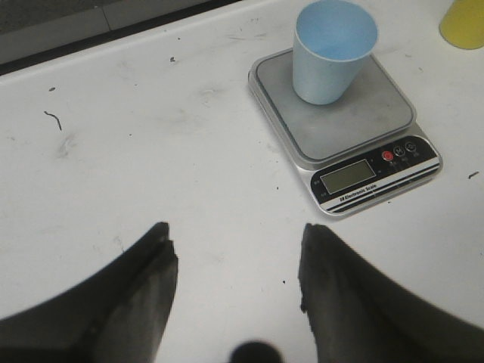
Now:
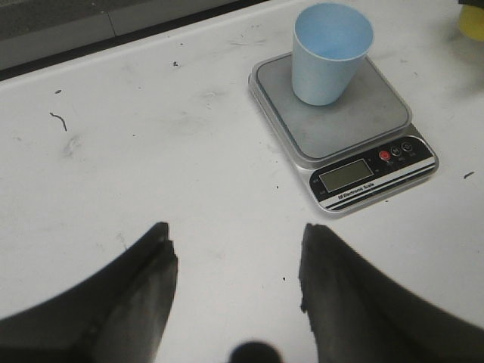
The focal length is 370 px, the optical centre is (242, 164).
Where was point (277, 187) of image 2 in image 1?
[277, 188]
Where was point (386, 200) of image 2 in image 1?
[389, 202]
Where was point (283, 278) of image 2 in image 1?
[283, 281]
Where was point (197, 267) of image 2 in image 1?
[196, 271]
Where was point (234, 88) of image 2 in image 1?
[233, 85]
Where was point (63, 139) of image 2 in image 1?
[57, 139]
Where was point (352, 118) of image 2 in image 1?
[354, 117]
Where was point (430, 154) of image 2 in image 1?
[434, 154]
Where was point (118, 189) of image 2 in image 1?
[115, 190]
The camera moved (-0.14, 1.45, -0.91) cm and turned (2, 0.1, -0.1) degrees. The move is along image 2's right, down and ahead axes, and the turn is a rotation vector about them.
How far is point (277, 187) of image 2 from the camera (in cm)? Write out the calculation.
In image 1: (277, 188)
Lens distortion: small
Without the rotation = (277, 188) rotated by (-2, -0.1, 0.1) degrees = (276, 201)
Parallax in y = 201 - 187 = 14 px
Pixels from centre = 201 - 164 = 37 px
Depth = (focal length * move down - pixels from centre * move ahead) / parallax = (370 * 1.45 - 37 * (-0.91)) / 14 = (536.5 - (-33.67)) / 14 = 570.17 / 14 = 40.7 cm
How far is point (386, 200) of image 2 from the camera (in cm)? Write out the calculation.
In image 1: (389, 202)
Lens distortion: small
Without the rotation = (389, 202) rotated by (-2, -0.1, 0.1) degrees = (389, 215)
Parallax in y = 215 - 200 = 15 px
Pixels from centre = 215 - 164 = 51 px
Depth = (focal length * move down - pixels from centre * move ahead) / parallax = (370 * 1.45 - 51 * (-0.91)) / 15 = (536.5 - (-46.41)) / 15 = 582.91 / 15 = 38.9 cm
